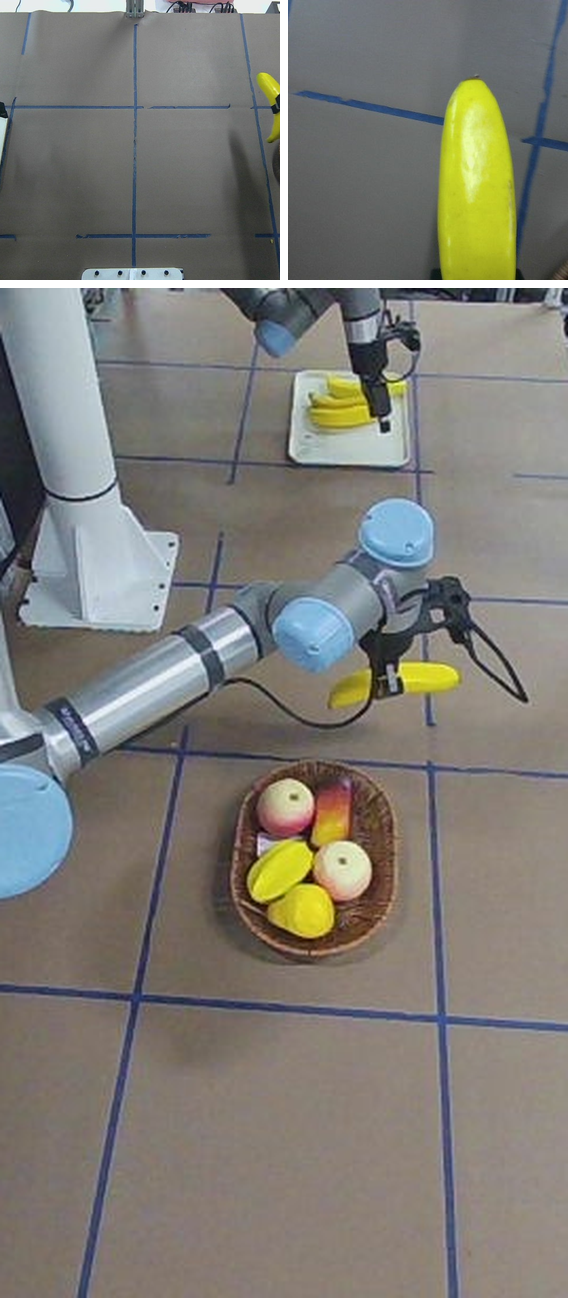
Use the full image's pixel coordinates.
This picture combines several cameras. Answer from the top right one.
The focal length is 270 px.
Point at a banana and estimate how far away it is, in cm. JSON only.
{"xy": [477, 193], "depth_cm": 13.7}
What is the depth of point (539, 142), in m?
0.317
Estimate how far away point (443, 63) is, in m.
0.352
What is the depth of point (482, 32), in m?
0.342
